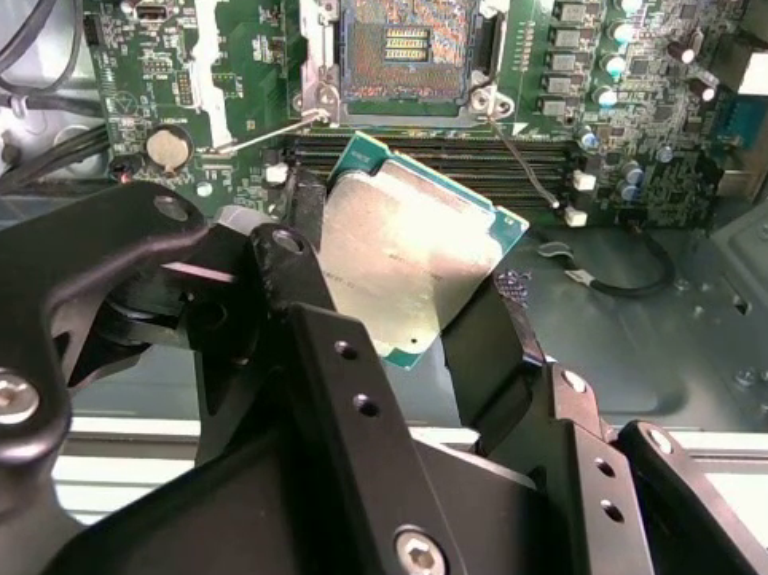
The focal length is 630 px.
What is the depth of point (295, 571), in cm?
6.4
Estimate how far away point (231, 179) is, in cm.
32.0
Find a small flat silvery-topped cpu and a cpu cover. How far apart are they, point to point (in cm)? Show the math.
Small flat silvery-topped cpu: at (413, 260), depth: about 14.5 cm
Cpu cover: at (209, 59), depth: about 28.5 cm
Difference in the image plane: about 12.6 cm
Depth difference = 28.5 - 14.5 = 14.0 cm
Distance = sqrt(difference in the image plane^2 + depth difference^2) = sqrt(12.6^2 + 14.0^2) = 18.8 cm
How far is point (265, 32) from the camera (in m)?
0.278
